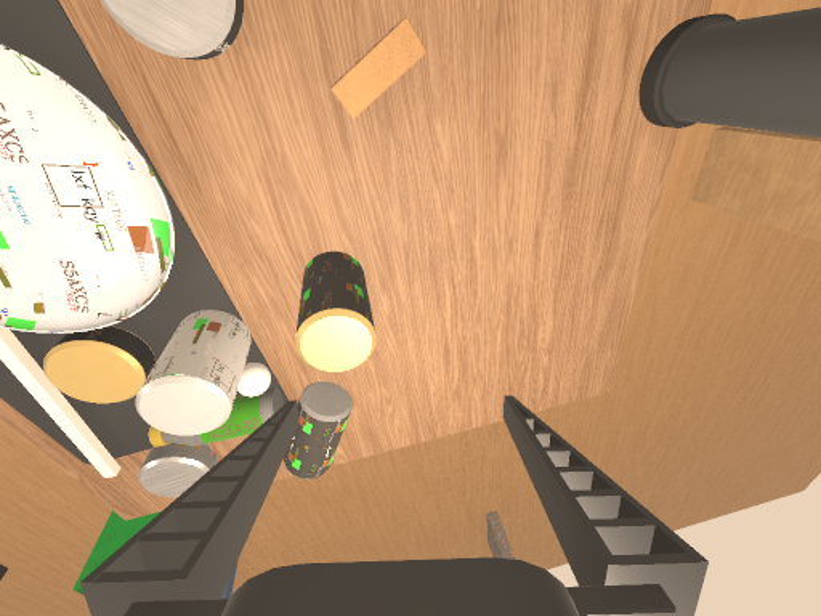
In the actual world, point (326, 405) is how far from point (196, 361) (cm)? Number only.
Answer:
16
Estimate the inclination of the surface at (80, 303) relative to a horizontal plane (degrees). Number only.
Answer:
25
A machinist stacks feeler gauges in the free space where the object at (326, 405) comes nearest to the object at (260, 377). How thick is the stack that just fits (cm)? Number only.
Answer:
4
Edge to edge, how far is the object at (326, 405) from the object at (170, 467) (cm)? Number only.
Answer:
10
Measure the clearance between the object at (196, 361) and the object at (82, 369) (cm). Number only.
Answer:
3
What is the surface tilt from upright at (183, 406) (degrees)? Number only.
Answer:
90
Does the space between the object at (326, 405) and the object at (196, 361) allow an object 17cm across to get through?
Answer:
no
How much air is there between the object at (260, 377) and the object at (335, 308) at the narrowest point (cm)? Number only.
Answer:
10
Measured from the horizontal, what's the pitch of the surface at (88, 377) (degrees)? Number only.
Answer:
0
